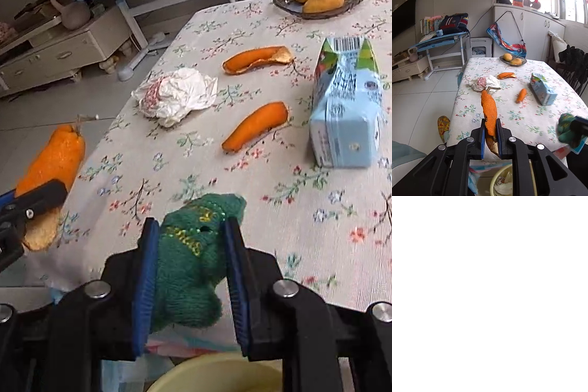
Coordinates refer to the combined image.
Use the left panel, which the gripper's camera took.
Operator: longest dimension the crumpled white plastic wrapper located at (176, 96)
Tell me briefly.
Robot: About 9.1 cm.
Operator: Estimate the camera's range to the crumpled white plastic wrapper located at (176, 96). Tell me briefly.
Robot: That's 32.1 cm.
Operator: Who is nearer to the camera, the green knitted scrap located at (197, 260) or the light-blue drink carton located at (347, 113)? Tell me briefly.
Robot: That would be the green knitted scrap.
